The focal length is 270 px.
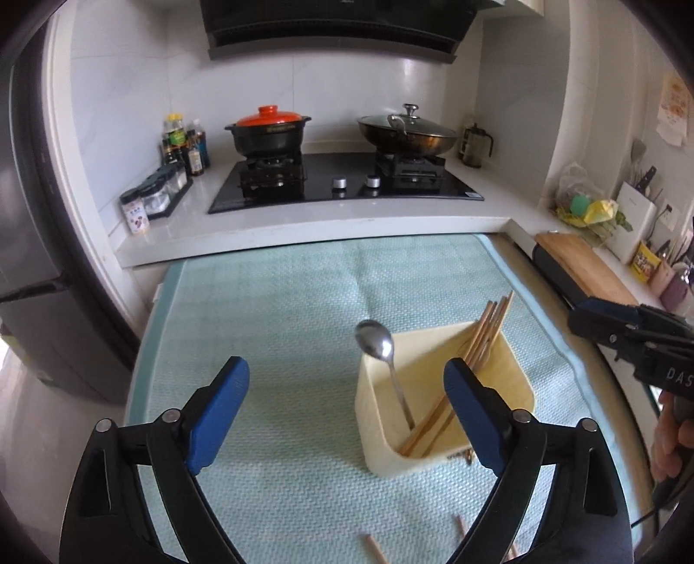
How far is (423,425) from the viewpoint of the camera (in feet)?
0.868

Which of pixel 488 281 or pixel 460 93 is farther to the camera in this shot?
pixel 460 93

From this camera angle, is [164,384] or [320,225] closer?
[164,384]

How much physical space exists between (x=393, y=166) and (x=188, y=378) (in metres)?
0.756

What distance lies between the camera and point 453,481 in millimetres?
248

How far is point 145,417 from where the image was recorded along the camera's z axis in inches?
11.04

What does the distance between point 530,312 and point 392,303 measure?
30.2 centimetres

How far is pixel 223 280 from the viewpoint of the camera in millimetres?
498

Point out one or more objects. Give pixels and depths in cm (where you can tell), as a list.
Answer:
- metal spoon (376, 342): 25.2 cm
- red-lidded pot (269, 129): 59.6 cm
- lidded wok (407, 132)
- cream utensil holder (433, 460): 18.2 cm
- green mat (269, 313): 44.5 cm

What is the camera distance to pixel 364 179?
730mm

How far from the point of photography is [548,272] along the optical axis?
1.665 feet

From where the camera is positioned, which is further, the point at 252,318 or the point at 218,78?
the point at 218,78

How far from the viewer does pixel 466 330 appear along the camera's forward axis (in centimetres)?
27.9

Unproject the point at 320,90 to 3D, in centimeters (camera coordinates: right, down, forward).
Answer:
(-9.3, -74.3, 81.0)

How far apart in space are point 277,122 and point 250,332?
0.544 m

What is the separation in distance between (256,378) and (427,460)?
26.4 centimetres

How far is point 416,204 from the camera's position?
24.97 inches

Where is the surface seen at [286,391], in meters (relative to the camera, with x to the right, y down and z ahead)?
(-0.081, 0.143, 0.344)
